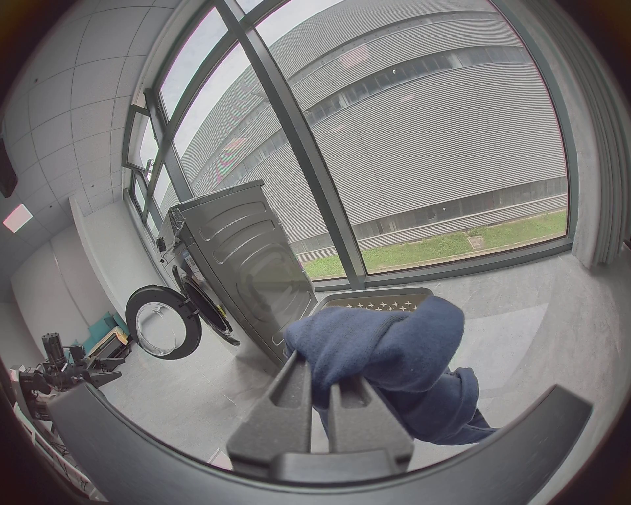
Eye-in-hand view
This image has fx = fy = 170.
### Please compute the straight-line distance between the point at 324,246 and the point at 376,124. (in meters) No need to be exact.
0.77 m

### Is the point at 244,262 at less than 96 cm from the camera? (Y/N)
Y

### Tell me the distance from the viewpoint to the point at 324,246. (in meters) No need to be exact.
1.13 m

